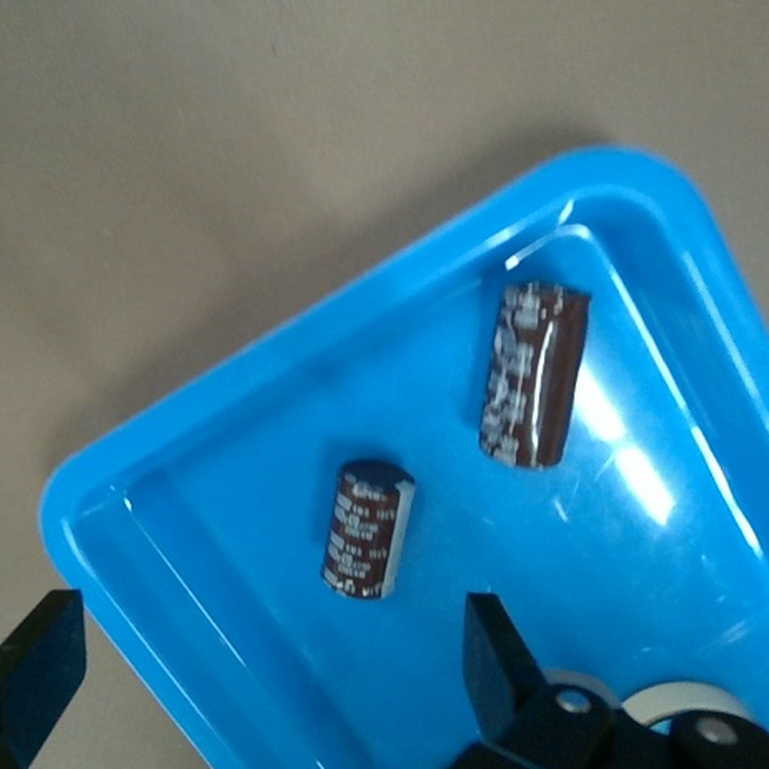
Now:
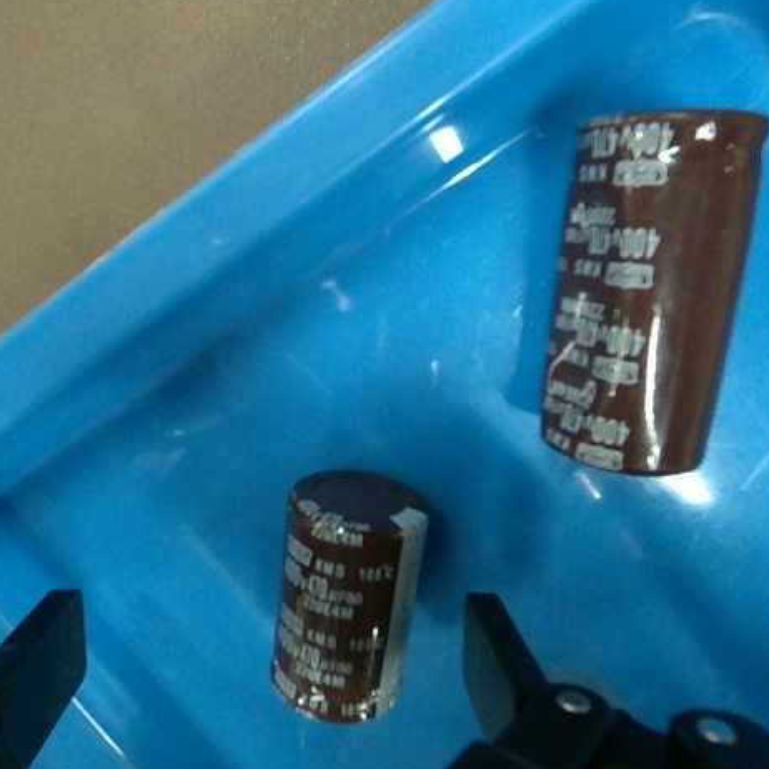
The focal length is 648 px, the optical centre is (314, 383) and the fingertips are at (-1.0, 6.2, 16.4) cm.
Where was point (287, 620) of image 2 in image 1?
[334, 540]
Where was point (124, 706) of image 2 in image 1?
[220, 593]
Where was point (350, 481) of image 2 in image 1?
[373, 465]
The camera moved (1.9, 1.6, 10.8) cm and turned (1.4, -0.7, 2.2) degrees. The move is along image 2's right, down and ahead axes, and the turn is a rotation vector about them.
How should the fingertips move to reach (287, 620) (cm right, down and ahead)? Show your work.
Same point in image 1: (334, 540)
Lens distortion: small
Corrected for the turn = (334, 540) rotated by (-1.4, 0.7, -2.2) degrees = (348, 556)
Parallax in y = 556 − 620 = -64 px
Pixels from centre = 556 − 383 = 173 px
Depth = (focal length × move down − pixels from centre × move ahead) ÷ parallax = (648 × 1.6 − 173 × 10.8) ÷ (-64) = (1036.8 − 1868.4) ÷ (-64) = -831.6 ÷ (-64) = 13.0 cm
Right of the camera = (x − centre x) × depth ÷ focal length = (287 − 314) × 13.0 ÷ 648 = -0.5 cm
Down from the camera = (y − centre y) × depth ÷ focal length = (620 − 383) × 13.0 ÷ 648 = 4.8 cm
Offset = (right, down, depth) − fingertips = (-0.5, 4.8, 13.0) − (-1.0, 6.2, 16.4) = (0.5, -1.4, -3.4) cm
Between the fingers? maybe
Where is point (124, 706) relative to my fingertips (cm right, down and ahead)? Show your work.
Same point in image 1: (220, 593)
Lens distortion: small
Corrected for the turn = (220, 593) rotated by (-1.4, 0.7, -2.2) degrees = (236, 614)
Parallax in x = 236 − 124 = 112 px
Pixels from centre = 236 − 314 = -78 px
Depth = (focal length × move right − pixels from centre × move ahead) ÷ parallax = (648 × 1.9 − (-78) × 10.8) ÷ 112 = (1231.2 − (-842.4)) ÷ 112 = 2073.6 ÷ 112 = 18.5 cm
Right of the camera = (x − centre x) × depth ÷ focal length = (124 − 314) × 18.5 ÷ 648 = -5.4 cm
Down from the camera = (y − centre y) × depth ÷ focal length = (706 − 383) × 18.5 ÷ 648 = 9.2 cm
Offset = (right, down, depth) − fingertips = (-5.4, 9.2, 18.5) − (-1.0, 6.2, 16.4) = (-4.4, 3.0, 2.1) cm
Between the fingers? no
